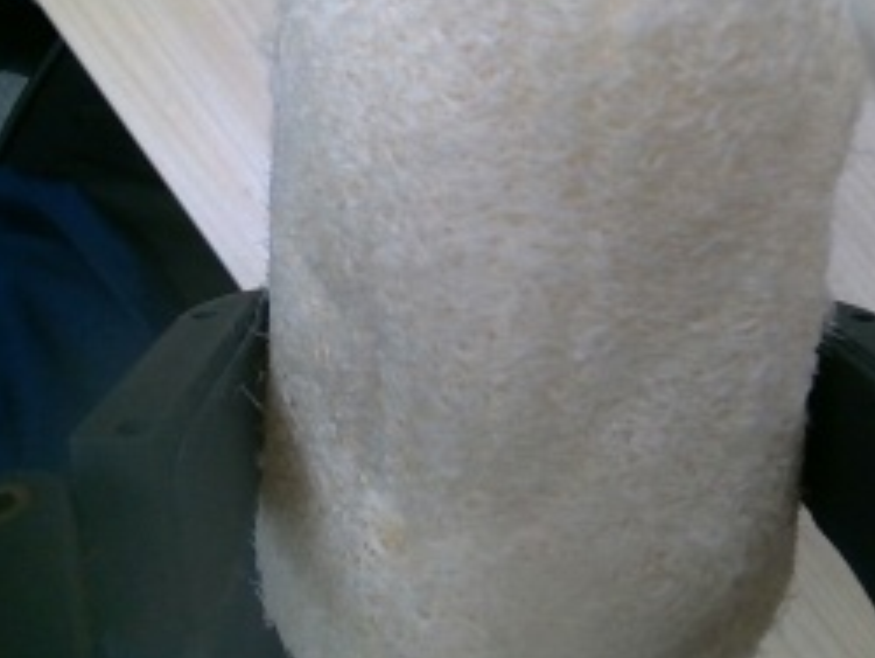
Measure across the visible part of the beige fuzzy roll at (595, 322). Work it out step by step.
Actual size ≈ 5.6 cm
Edge pixels: (276, 311), (822, 331)
Size in the image = √((822 - 276)² + (331 - 311)²) = 546 px
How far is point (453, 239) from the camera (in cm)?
6.6
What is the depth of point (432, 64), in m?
0.062
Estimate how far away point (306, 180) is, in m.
0.072
